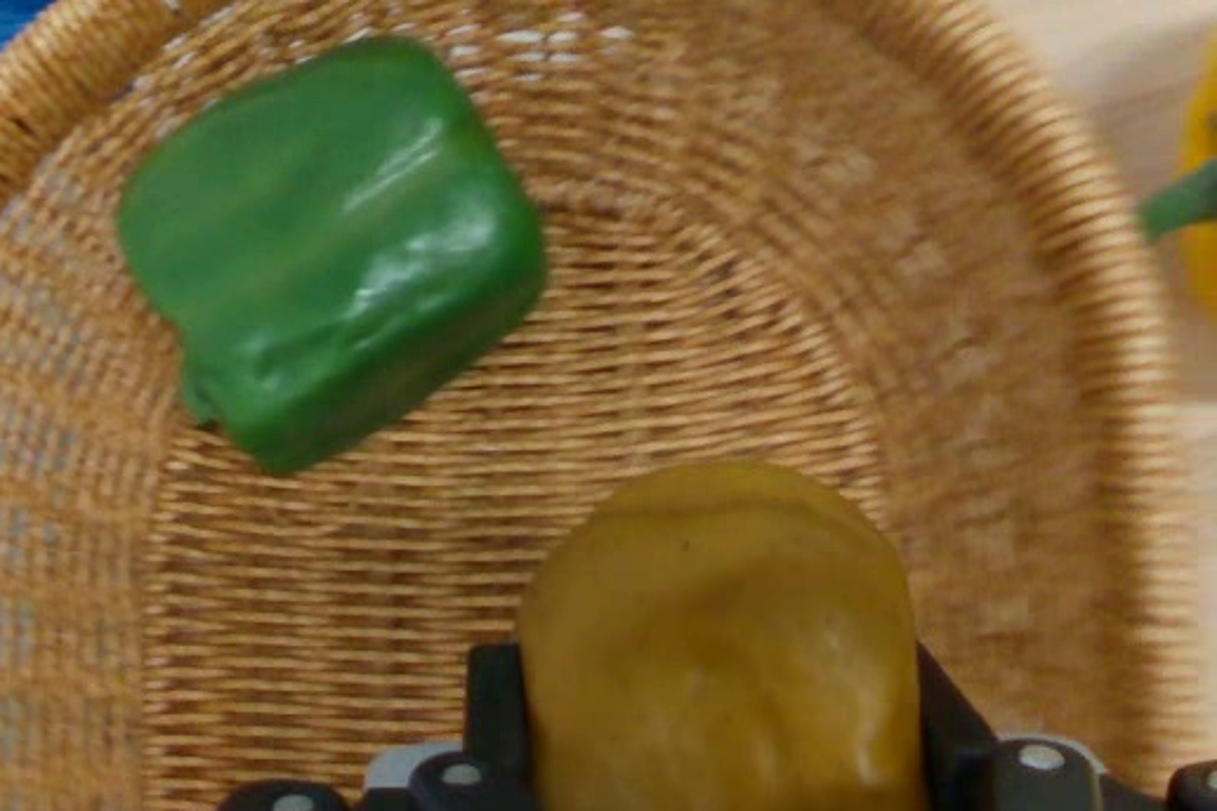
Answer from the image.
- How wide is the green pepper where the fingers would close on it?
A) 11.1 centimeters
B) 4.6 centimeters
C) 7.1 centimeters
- C)
